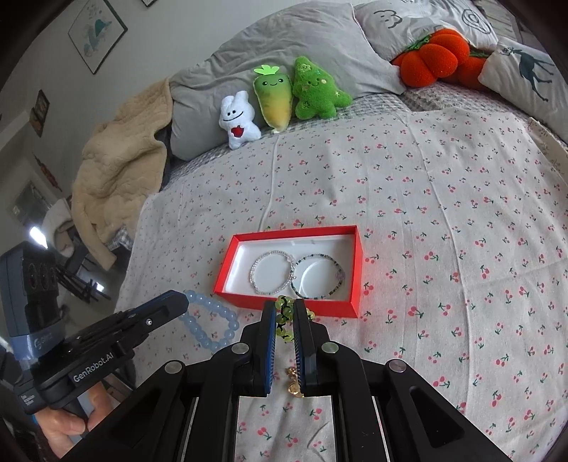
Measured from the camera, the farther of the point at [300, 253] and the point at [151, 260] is the point at [151, 260].
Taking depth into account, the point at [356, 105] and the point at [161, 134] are 76.8 cm apart.
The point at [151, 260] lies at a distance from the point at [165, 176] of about 44.4 cm.
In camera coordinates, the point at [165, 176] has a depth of 78.4 cm.
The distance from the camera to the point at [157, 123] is 69.9 cm.
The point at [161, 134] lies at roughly 72.9 cm from the camera.
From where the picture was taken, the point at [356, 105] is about 52.9 cm away.
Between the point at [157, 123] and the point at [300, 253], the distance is 88.8 cm.
